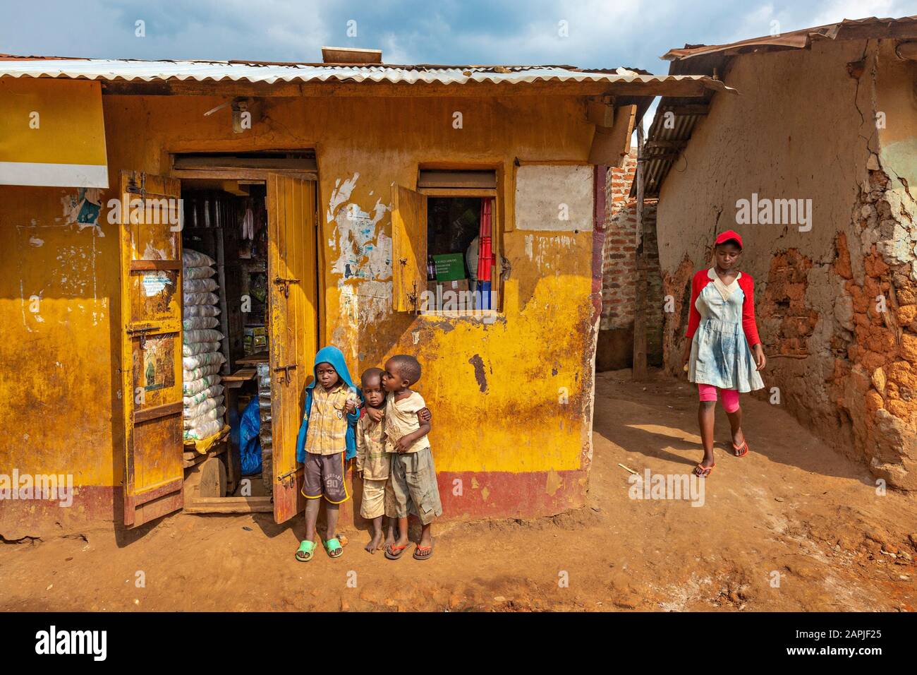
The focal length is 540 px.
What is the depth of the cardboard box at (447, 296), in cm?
443.8
